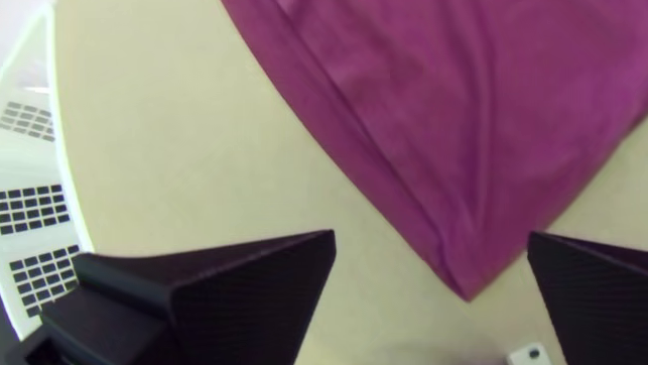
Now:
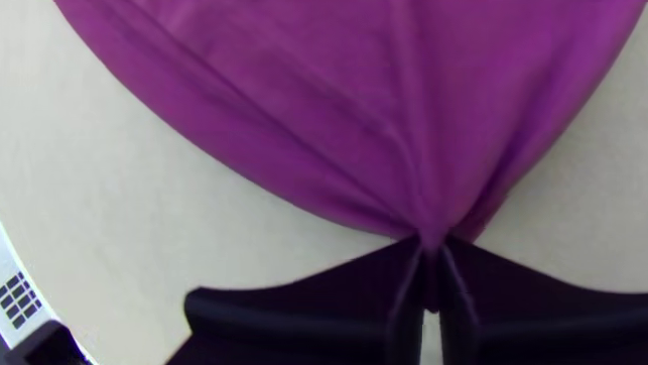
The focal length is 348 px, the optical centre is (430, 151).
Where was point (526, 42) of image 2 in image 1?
[542, 160]
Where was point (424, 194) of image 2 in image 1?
[467, 231]
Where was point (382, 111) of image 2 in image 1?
[456, 178]
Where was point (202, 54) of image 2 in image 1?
[353, 109]
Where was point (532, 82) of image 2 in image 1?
[541, 183]
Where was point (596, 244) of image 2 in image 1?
hidden
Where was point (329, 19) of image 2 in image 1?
[439, 118]
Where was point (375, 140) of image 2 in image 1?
[447, 194]
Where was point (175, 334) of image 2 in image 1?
hidden
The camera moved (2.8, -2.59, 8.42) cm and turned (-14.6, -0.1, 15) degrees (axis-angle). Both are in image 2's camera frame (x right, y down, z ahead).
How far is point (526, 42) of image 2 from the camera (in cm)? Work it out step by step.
Match in image 1: (542, 160)
Lens distortion: too large to triangulate
Estimated depth ≈ 11.4 cm
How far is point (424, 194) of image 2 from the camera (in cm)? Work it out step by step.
Match in image 1: (467, 231)
Lens distortion: small
With the camera's turn undone = (467, 231) rotated by (14.6, 0.1, -15) degrees = (474, 130)
Disparity in y = 130 − 194 = -64 px
Pixels from centre = 130 − 151 = -21 px
Depth = (focal length × move down − pixels from centre × move ahead) / disparity = (348 × (-2.59) − (-21) × 8.42) / (-64) = (-901.32 − (-176.82)) / (-64) = -724.5 / (-64) = 11.3 cm
